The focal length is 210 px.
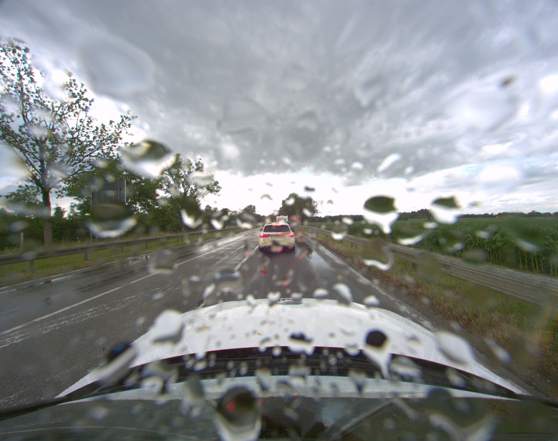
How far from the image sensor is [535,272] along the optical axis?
7.94 meters

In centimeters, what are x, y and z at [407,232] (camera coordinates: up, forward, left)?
(-115, 1807, -1077)

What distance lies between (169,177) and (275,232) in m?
24.3

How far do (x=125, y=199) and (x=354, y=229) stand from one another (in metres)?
27.8

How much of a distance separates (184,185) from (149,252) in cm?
1711

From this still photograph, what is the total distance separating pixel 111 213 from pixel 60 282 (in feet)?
32.2

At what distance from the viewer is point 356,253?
331 inches

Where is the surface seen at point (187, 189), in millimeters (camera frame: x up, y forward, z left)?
(4085, 28758, 13150)

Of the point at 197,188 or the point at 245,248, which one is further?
the point at 197,188

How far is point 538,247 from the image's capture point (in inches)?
333

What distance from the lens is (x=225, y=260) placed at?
8267 mm

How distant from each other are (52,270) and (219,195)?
25511 millimetres

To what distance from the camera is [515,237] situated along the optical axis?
10065 millimetres

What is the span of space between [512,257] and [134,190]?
132ft

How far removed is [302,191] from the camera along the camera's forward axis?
224 feet

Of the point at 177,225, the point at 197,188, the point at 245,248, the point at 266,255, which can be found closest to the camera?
the point at 266,255

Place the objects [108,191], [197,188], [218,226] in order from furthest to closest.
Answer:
[218,226]
[197,188]
[108,191]

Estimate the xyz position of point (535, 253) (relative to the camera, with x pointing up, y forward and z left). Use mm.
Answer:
(-1373, 8605, -10391)

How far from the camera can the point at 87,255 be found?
35.2 ft

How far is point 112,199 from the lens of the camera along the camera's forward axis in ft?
50.6

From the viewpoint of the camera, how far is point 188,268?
22.6 ft

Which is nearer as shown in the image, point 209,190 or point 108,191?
point 108,191

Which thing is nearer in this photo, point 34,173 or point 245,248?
point 245,248
